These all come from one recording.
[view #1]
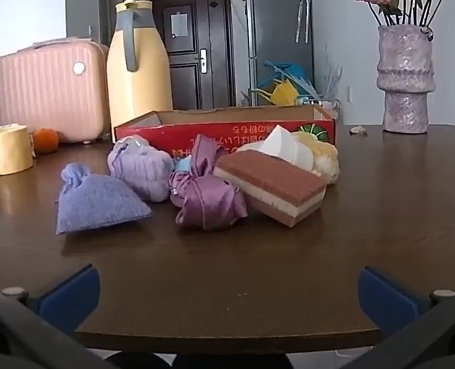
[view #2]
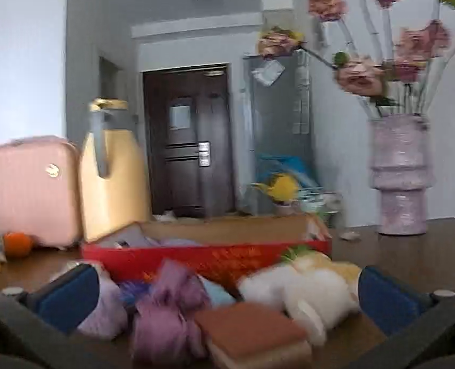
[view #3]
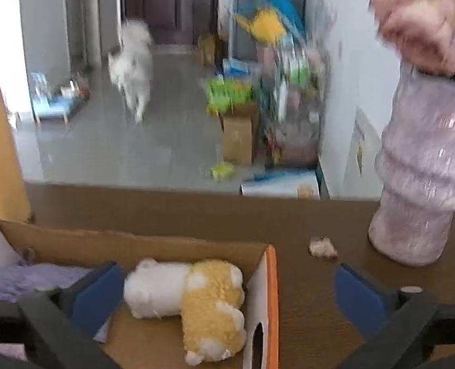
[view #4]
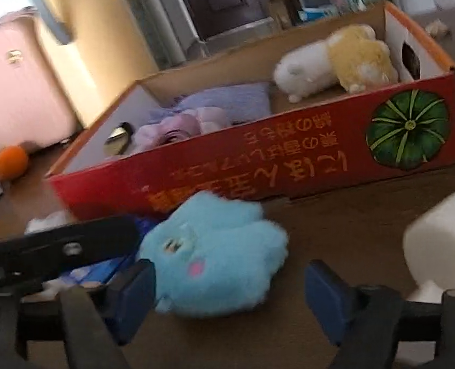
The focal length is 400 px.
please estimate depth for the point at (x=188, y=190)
Approximately 11.4in

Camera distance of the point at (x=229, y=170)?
Approximately 10.7in

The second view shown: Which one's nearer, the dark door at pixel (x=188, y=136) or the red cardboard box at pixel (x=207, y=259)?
The red cardboard box

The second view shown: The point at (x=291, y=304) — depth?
Approximately 14.7in

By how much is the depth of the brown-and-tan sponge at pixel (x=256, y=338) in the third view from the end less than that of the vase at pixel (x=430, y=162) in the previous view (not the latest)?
3.4in

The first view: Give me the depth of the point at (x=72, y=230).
Approximately 13.8in

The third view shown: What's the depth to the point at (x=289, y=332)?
Approximately 14.8in

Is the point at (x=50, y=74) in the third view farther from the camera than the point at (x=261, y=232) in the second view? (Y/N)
Y

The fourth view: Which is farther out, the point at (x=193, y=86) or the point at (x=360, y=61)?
The point at (x=193, y=86)

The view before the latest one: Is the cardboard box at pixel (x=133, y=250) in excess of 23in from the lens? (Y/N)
N

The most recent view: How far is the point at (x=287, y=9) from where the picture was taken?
Approximately 139.8in

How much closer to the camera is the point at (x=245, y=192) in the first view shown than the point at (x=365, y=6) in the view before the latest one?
36.5in

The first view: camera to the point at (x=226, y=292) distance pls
Approximately 10.5in

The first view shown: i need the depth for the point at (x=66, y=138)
Approximately 33.5in

